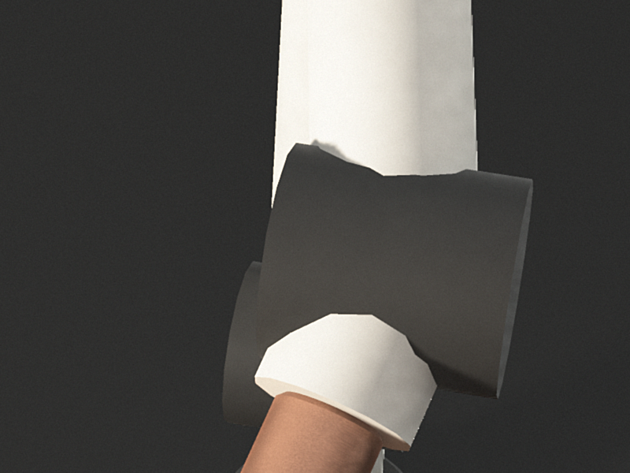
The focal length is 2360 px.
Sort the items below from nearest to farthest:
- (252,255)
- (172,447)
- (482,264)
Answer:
(482,264) < (172,447) < (252,255)

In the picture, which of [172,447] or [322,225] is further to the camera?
[172,447]

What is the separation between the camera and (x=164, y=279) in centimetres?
169.5

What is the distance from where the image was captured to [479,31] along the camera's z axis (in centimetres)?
191.2

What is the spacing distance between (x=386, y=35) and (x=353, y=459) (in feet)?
0.612

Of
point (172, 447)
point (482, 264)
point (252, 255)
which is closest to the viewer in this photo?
point (482, 264)

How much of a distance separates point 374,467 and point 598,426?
226 mm

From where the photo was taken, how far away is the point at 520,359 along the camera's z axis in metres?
1.647

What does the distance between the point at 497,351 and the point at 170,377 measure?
25.79 inches

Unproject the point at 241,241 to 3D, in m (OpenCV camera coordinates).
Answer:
(-0.054, 0.004, 1.725)

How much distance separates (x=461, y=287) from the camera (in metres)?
0.991

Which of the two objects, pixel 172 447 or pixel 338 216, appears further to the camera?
pixel 172 447

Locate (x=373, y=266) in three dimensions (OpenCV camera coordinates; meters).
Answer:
(0.025, 0.012, 0.996)

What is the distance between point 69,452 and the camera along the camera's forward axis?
1573 millimetres

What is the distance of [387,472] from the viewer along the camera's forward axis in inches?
59.92

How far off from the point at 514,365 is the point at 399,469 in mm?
154

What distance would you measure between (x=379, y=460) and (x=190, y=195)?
38.3 cm

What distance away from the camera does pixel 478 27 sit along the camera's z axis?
191.5 centimetres

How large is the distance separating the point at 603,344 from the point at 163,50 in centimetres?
45.2

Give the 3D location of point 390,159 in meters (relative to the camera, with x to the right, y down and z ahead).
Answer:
(0.032, -0.033, 1.019)

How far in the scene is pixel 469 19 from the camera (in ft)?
3.500

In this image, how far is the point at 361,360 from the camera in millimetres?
996

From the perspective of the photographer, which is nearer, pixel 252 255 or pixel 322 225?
pixel 322 225
